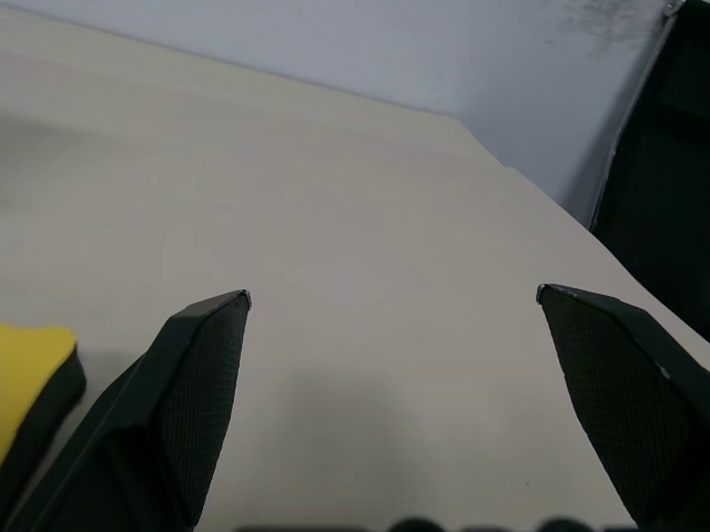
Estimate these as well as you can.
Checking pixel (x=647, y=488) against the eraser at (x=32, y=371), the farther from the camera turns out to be the eraser at (x=32, y=371).
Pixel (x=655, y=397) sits three inches from the camera.
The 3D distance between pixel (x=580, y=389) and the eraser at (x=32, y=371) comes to six inches.
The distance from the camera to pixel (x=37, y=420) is five inches.
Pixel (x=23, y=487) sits five inches from the camera.
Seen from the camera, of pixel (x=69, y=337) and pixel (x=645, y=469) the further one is pixel (x=69, y=337).
